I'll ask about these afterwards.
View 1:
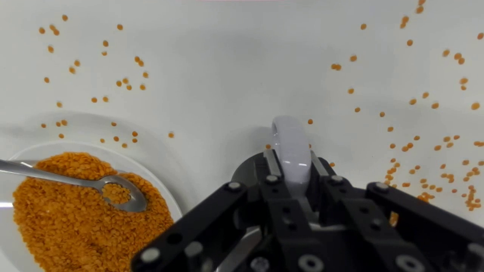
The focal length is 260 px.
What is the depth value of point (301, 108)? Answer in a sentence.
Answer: Point (301, 108) lies at roughly 0.213 m from the camera.
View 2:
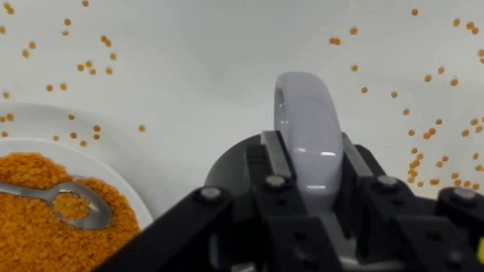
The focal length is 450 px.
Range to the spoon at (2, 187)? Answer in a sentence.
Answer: The spoon at (2, 187) has a depth from the camera of 0.307 m.
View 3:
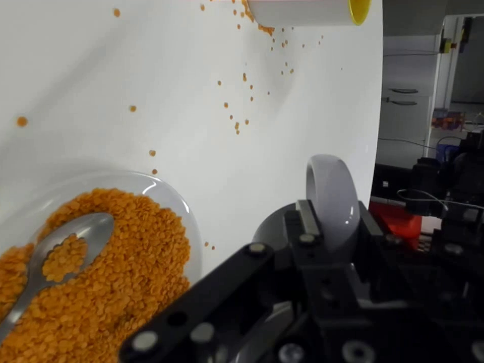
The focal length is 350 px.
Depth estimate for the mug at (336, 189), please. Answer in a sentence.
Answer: The mug at (336, 189) is at a depth of 0.149 m.
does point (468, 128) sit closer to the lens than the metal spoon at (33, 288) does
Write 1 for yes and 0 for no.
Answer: 0
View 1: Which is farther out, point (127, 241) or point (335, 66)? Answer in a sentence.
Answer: Between point (127, 241) and point (335, 66), the object deeper in the scene is point (127, 241).
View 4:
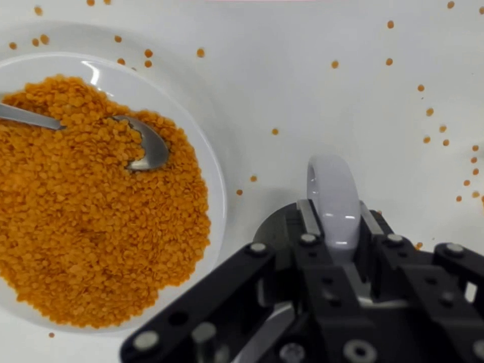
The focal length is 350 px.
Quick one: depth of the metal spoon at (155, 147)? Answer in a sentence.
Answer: The camera depth at the metal spoon at (155, 147) is 0.220 m.
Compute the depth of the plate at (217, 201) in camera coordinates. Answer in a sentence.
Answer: The plate at (217, 201) sits 0.229 m from the camera.
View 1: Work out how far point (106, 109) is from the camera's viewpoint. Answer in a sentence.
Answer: The estimated depth of point (106, 109) from the camera is 0.220 m.
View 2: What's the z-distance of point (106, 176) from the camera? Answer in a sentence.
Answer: Point (106, 176) has a depth from the camera of 0.311 m.
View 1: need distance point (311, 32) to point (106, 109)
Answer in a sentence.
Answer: distance from point (311, 32) to point (106, 109) is roughly 0.178 m
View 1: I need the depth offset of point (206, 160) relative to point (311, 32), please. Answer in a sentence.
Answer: The depth of point (206, 160) exceeds that of point (311, 32) by 0.038 m.
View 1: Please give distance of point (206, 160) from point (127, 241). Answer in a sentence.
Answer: The direct distance between point (206, 160) and point (127, 241) works out to 0.115 m.
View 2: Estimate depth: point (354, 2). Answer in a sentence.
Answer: Point (354, 2) is at a depth of 0.294 m.
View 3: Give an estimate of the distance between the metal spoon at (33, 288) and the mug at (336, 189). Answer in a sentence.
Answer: A straight line from the metal spoon at (33, 288) to the mug at (336, 189) would be 0.163 m long.
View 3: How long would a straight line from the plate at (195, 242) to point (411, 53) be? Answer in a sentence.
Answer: A straight line from the plate at (195, 242) to point (411, 53) would be 2.165 m long.
